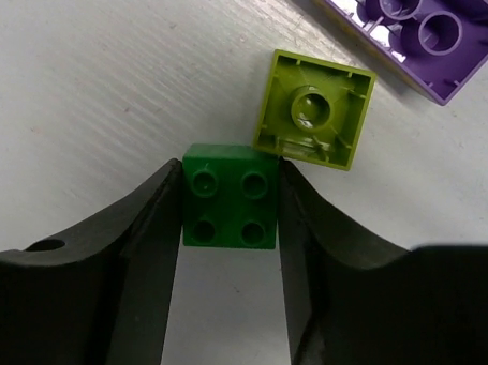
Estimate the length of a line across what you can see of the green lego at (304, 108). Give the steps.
Actual span ≈ 3.1 cm
Edge pixels: (264, 99), (362, 122)
Span in pixels = sqrt((362 - 264)^2 + (122 - 99)^2) = 101 px
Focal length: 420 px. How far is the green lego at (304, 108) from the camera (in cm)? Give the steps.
Distance = focal length * actual span / span in pixels = 420 * 3.1 / 101 = 12.9 cm
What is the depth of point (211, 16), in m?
0.147
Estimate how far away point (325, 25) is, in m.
0.146
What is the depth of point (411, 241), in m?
0.158
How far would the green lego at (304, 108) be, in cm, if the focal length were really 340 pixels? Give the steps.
Distance = focal length * actual span / span in pixels = 340 * 3.1 / 101 = 10.4 cm
